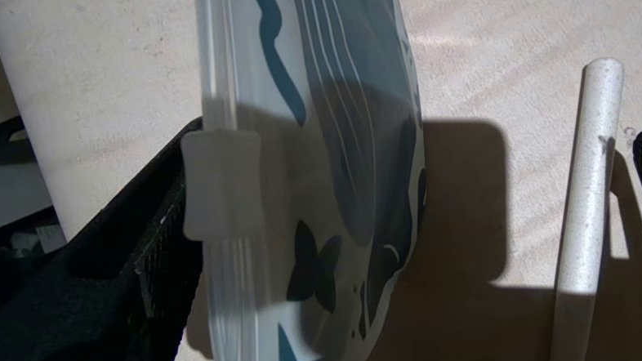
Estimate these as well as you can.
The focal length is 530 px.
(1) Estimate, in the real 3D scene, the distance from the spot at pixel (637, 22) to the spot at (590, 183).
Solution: roughly 51mm
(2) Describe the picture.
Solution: A translucent zip pouch with blue-grey whale artwork is seen close up beside a black gripper finger, with a white rod-like object to the right and dark shadows on a pale surface.
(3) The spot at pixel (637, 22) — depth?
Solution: roughly 143mm
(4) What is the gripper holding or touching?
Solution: A translucent zip pouch with a whale design
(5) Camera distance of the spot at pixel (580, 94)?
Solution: roughly 144mm
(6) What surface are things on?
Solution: A pale, cream-coloured surface
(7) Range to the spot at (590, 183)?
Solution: roughly 142mm
